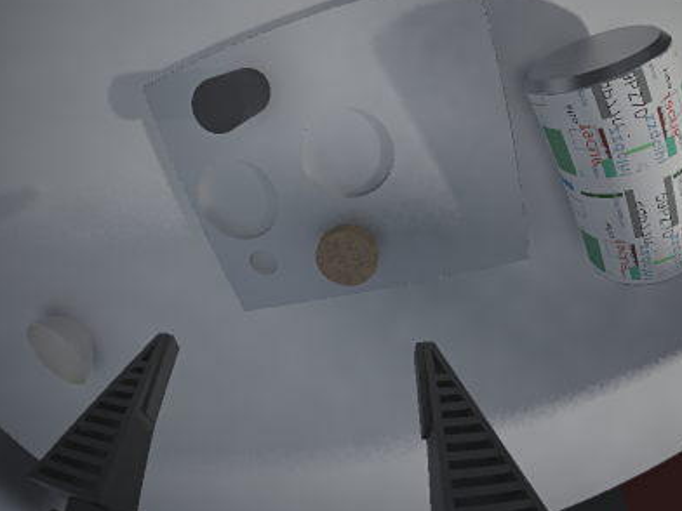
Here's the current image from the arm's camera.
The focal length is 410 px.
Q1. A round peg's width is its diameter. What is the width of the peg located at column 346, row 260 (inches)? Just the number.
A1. 1.4

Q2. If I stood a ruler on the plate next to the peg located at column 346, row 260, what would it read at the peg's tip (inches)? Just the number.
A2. 0.4

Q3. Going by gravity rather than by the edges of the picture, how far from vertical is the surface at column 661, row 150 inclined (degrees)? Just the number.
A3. 89

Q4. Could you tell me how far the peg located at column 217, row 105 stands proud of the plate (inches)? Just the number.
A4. 1.5

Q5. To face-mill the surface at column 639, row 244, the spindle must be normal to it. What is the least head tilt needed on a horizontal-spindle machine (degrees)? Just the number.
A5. 60

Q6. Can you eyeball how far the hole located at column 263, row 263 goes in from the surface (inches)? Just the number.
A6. 0.2

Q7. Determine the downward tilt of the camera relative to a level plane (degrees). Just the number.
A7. 57

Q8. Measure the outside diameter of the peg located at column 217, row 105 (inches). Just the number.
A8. 1.0

